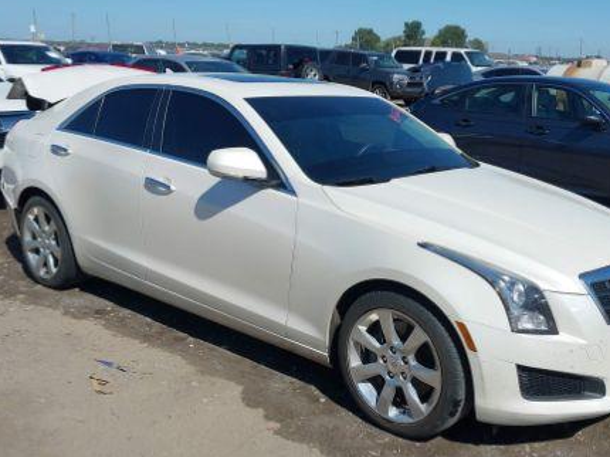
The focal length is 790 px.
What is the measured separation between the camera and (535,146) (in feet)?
28.6

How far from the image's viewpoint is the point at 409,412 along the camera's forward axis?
3.60 meters

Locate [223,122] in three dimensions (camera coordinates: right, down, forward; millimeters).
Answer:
(-450, -586, 4419)

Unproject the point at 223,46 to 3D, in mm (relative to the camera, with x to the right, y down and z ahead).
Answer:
(-6057, -13618, 59543)

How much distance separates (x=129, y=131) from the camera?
4923mm

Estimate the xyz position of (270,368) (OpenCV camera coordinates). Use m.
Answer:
(-0.19, 0.78, 4.42)

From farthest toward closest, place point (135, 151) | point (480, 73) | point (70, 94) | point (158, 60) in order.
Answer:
point (480, 73)
point (158, 60)
point (70, 94)
point (135, 151)

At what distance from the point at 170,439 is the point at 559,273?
190 cm

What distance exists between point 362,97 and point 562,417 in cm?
248

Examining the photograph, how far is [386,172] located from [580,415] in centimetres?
161

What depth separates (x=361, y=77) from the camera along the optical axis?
23.7m

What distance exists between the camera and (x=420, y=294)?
3.41 metres

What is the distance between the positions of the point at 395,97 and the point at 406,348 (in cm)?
2067

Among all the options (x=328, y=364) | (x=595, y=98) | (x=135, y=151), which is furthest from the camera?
(x=595, y=98)

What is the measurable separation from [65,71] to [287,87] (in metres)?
3.24

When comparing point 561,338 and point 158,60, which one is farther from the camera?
point 158,60

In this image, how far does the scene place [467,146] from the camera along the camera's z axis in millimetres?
9235

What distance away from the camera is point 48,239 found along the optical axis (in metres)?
5.50

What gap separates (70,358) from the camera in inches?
179

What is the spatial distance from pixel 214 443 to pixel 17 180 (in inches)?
113

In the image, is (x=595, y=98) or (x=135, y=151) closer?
(x=135, y=151)

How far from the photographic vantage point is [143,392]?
4.12 meters

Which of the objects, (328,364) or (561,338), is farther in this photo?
(328,364)
